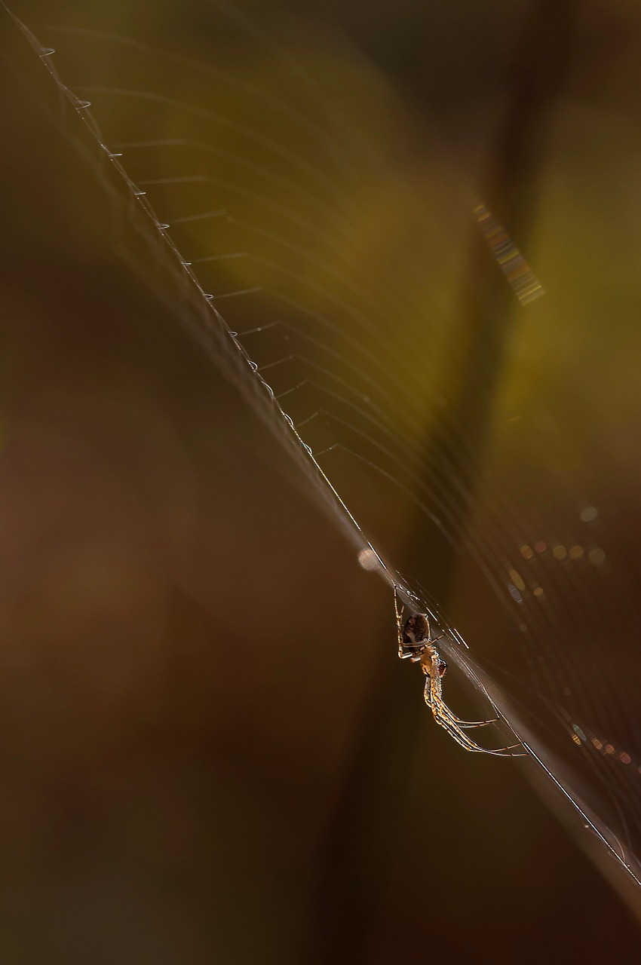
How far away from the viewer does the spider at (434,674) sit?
That's 59 millimetres.
